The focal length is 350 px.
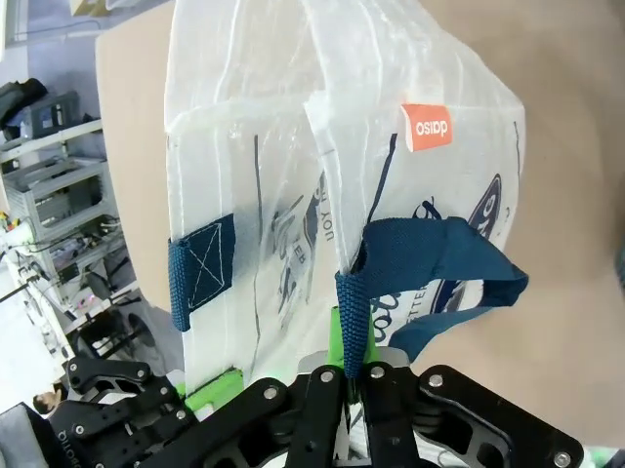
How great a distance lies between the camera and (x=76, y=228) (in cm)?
191.8

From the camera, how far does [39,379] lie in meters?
2.392

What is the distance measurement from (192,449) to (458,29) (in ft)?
1.202

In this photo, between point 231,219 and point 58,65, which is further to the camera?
point 58,65

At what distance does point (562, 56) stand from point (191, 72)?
0.319 meters

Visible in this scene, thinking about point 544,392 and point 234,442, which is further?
point 544,392

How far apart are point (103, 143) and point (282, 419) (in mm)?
2514

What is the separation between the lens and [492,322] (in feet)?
1.243

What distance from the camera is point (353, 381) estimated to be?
0.349 feet

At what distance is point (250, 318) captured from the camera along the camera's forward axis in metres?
0.181

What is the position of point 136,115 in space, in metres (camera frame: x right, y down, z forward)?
(-0.308, -0.218, 0.541)

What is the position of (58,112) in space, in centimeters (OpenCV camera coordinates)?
(-191.7, -96.4, 206.3)

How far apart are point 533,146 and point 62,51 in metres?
3.101

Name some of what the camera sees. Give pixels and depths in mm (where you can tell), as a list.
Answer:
- handle strap (357, 292): 118 mm
- bag (284, 137)

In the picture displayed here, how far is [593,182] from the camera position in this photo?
0.268m

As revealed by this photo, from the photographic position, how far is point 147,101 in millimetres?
516

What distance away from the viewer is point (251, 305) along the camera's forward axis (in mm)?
177

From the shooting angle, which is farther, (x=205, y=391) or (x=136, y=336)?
(x=136, y=336)
